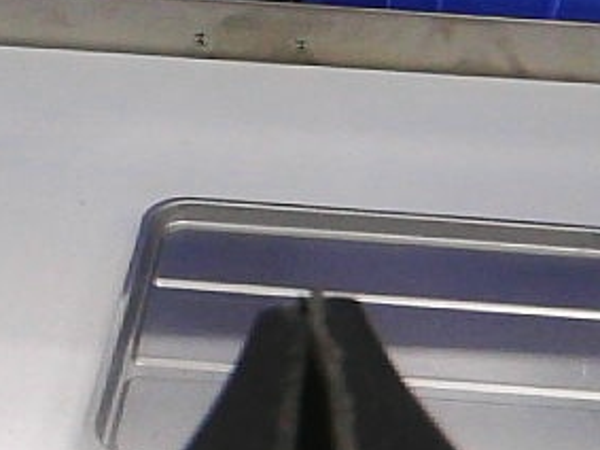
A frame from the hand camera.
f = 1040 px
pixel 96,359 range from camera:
38 centimeters
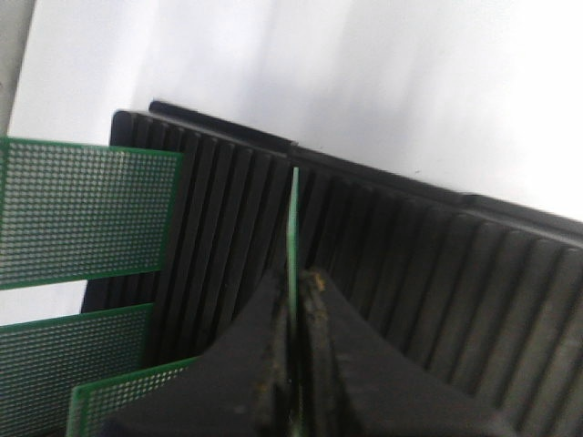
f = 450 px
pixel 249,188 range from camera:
20 centimeters
